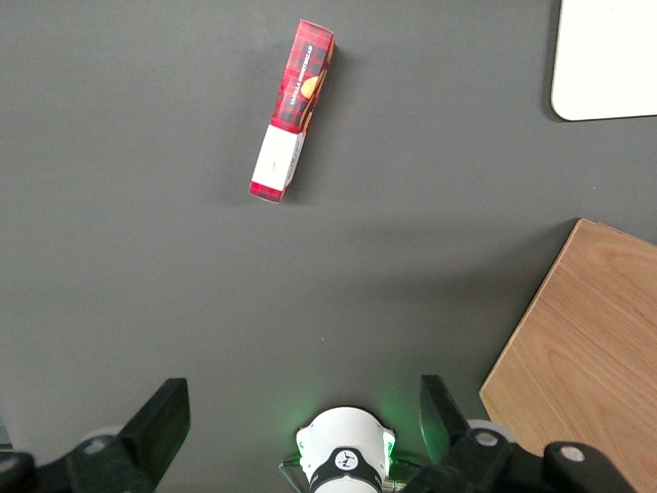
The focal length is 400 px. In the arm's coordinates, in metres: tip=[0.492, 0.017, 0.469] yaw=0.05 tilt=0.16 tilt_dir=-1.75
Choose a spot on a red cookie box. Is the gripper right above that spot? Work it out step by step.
Red cookie box: at (293, 111)
Where the gripper would land: (332, 189)
Error right in the picture ≈ -0.043 m
Error up in the picture ≈ 0.110 m
Picture right, in the arm's axes = (cos(yaw), sin(yaw)) = (cos(0.05), sin(0.05)) = (0.999, 0.050)
Picture up, in the arm's axes = (-sin(yaw), cos(yaw)) = (-0.050, 0.999)
Move = error right × picture right + error up × picture up = -0.043 × (0.999, 0.050) + 0.110 × (-0.050, 0.999) = (-0.048, 0.108) m
Goal = tip + move = (0.492, 0.017) + (-0.048, 0.108) = (0.444, 0.125) m
Distance to move = √((-0.048)² + 0.108²) = 0.118 m
Lined up (within 0.02 m)? 0.118 ≥ 0.02, so no
